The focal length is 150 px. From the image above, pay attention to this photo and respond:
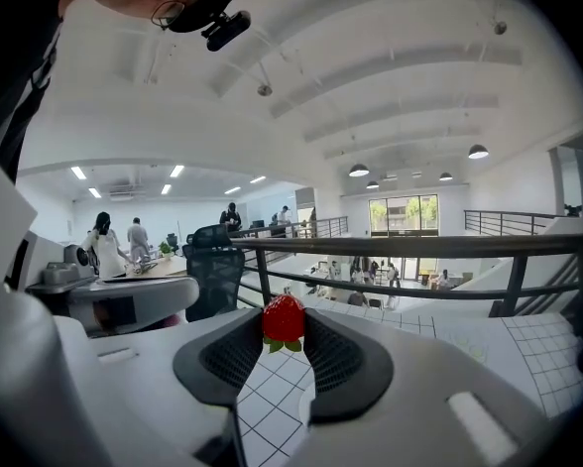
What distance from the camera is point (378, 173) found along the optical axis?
5230 millimetres

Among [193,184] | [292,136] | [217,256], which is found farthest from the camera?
[193,184]

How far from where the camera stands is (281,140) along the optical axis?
3443 millimetres

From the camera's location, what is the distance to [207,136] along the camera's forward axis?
1.998 m

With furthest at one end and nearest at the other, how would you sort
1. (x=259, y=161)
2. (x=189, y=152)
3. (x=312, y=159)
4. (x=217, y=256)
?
1. (x=312, y=159)
2. (x=259, y=161)
3. (x=189, y=152)
4. (x=217, y=256)

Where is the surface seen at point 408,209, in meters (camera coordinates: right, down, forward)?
(4.749, -0.963, 5.229)

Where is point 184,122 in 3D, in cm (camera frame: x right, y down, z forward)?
(-162.4, -172.5, 167.3)

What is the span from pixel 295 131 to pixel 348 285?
444.1cm

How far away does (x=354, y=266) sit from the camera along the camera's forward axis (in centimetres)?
607.7

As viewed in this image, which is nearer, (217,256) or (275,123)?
(217,256)

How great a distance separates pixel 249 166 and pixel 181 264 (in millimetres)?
2105

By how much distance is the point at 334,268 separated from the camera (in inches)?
244.56

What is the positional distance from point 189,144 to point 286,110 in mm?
2261

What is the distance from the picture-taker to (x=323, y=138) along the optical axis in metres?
4.044

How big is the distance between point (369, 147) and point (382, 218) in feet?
9.593

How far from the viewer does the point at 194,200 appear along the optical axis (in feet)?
18.526

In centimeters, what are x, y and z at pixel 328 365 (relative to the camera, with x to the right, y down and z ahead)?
(2.2, 7.6, 6.9)

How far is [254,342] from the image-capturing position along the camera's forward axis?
0.270 feet

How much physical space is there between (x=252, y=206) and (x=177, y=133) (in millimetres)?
4490

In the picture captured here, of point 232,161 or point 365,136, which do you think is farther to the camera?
point 365,136

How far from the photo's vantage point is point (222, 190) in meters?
5.631

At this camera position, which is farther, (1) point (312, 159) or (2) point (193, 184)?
(2) point (193, 184)

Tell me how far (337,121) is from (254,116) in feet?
7.377
